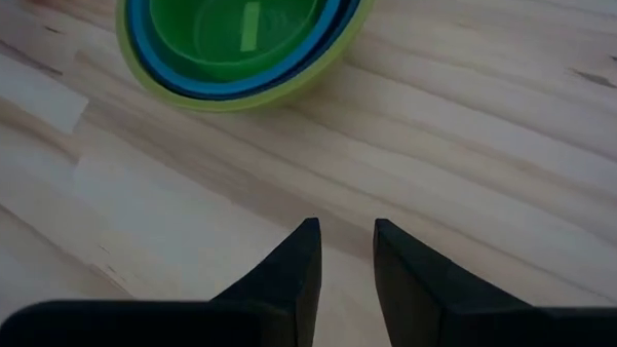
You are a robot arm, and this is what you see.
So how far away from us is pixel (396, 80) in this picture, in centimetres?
Around 26.4 cm.
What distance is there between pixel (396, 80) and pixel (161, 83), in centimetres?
Around 17.4 cm.
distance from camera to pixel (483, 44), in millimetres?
Estimated at 252 mm.
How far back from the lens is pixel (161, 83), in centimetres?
Estimated at 22.4 cm.
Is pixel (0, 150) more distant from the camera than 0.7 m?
no
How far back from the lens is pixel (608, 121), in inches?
8.7 in, roughly.
